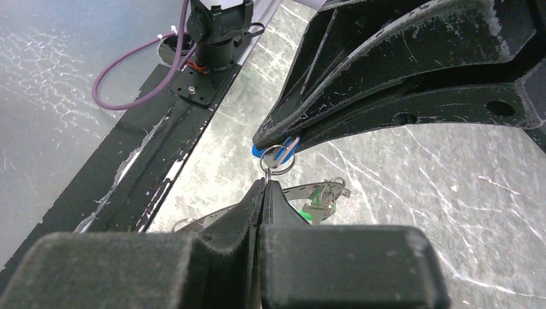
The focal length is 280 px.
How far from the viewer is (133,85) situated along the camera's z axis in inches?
17.98

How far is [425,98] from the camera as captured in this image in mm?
98

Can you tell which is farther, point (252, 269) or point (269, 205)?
point (269, 205)

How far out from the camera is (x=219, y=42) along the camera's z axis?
41.7cm

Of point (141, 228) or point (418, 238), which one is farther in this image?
point (141, 228)

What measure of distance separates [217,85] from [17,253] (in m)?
0.34

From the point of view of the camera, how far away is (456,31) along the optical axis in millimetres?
72

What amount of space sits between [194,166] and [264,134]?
0.29m

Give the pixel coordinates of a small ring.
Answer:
(278,162)

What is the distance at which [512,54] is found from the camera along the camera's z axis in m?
0.07

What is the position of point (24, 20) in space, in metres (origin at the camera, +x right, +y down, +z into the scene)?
(-0.436, -0.229, 0.477)

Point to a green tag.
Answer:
[304, 214]

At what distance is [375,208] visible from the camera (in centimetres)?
44.0

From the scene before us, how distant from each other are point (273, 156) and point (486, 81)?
0.306ft

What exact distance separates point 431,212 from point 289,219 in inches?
17.71

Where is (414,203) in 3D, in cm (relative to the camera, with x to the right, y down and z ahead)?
(22.6, 8.2, 45.8)

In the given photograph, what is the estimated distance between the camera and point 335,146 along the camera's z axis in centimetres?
47.9

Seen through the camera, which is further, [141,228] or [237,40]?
[237,40]

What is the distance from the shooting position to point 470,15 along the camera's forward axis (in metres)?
0.07
